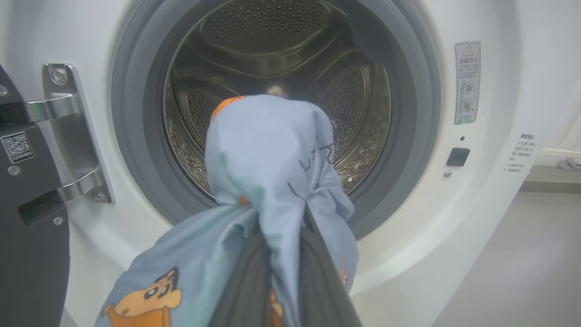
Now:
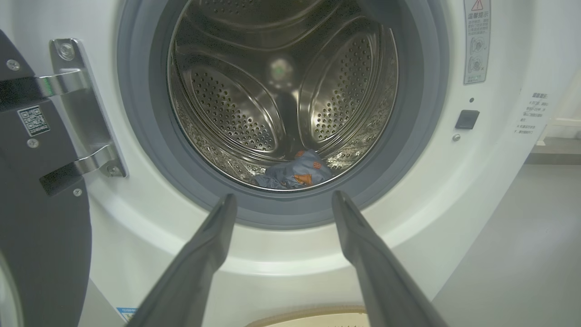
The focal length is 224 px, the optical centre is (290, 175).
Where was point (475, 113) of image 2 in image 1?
[466, 151]
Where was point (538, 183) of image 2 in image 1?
[524, 211]
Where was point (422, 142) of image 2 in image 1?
[415, 177]
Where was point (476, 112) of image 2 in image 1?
[467, 150]
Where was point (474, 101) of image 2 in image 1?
[464, 140]
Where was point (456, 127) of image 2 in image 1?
[448, 163]
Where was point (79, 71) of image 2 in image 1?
[71, 96]
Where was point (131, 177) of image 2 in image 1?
[117, 203]
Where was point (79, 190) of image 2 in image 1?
[59, 219]
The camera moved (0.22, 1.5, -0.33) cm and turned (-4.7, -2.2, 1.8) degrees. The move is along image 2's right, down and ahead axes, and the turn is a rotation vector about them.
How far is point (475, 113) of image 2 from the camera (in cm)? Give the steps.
In image 1: (466, 151)
Lens distortion: too large to triangulate
Estimated depth ≈ 24.3 cm
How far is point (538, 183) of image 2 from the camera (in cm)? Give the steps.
In image 1: (524, 211)
Lens distortion: too large to triangulate
Estimated depth ≈ 102.4 cm
